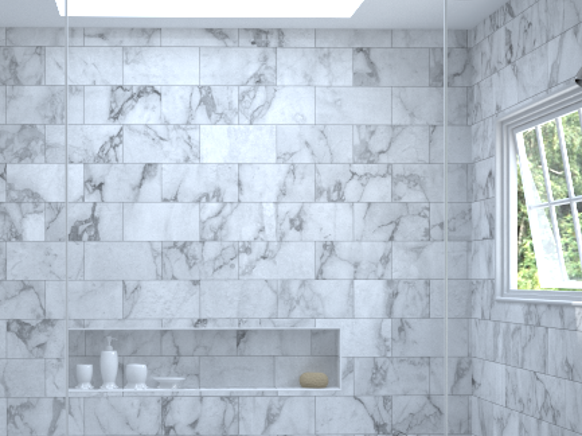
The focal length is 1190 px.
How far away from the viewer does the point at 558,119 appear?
7057mm

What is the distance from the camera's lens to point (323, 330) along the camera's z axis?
6920 millimetres

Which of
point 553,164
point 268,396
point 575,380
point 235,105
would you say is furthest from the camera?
point 235,105

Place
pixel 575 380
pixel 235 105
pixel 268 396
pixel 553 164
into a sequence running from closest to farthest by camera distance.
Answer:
pixel 575 380
pixel 268 396
pixel 553 164
pixel 235 105

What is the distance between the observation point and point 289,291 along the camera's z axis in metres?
6.90

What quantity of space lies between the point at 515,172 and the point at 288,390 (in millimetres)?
1912

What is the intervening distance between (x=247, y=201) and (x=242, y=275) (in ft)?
1.65

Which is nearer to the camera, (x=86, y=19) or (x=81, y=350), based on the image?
(x=81, y=350)

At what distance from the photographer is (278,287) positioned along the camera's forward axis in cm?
691

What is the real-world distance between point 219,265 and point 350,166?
1072 mm

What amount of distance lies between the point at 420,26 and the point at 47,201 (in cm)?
268

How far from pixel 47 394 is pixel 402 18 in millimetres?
3302

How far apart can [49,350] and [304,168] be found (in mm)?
1911

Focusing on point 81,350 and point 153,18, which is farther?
point 153,18

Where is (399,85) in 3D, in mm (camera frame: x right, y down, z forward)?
(684, -838, 7734)

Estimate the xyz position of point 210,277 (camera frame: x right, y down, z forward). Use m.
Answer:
(-0.47, 0.35, 6.89)

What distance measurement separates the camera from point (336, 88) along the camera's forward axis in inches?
301

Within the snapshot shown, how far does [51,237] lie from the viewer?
700 centimetres

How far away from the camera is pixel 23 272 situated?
6898 millimetres

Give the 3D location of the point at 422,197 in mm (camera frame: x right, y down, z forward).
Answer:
(794, -123, 7370)

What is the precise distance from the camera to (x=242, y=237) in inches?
277

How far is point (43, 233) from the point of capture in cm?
702

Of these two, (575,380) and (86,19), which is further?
(86,19)
